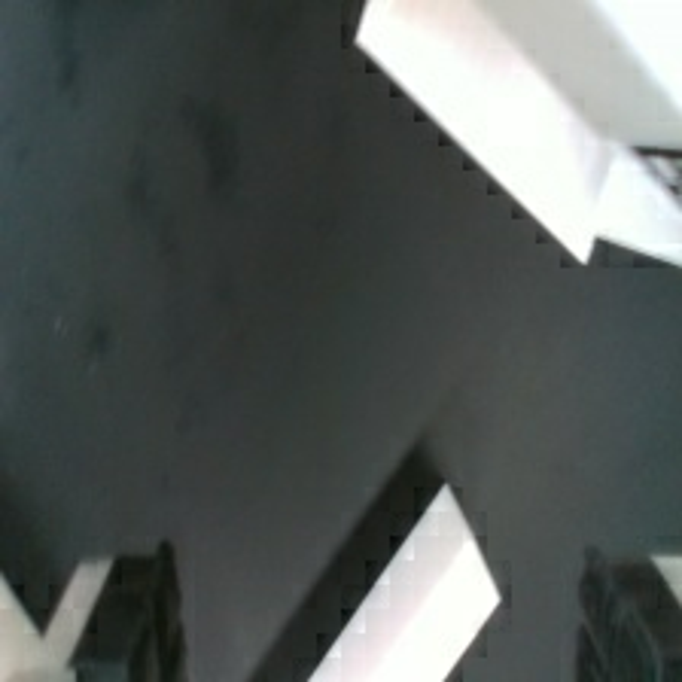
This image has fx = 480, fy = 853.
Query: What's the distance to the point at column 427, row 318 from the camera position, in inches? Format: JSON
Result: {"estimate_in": 8.1}
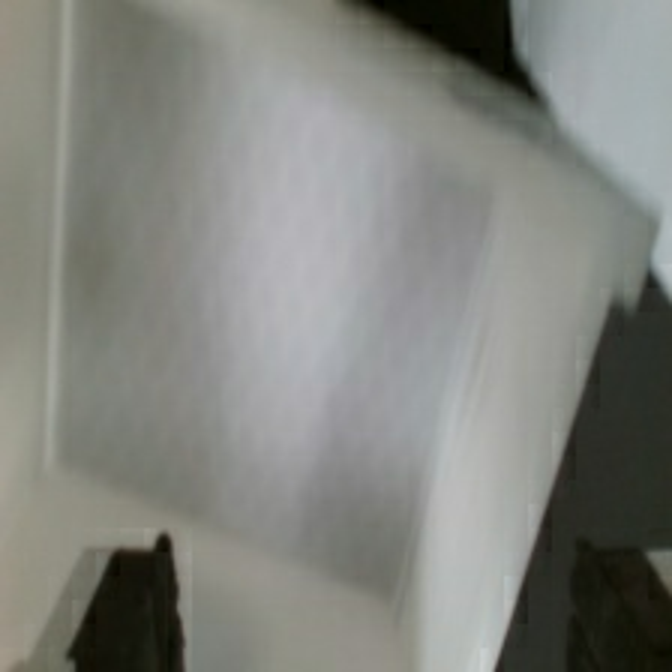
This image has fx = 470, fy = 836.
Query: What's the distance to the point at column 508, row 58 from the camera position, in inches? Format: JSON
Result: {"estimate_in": 4.1}
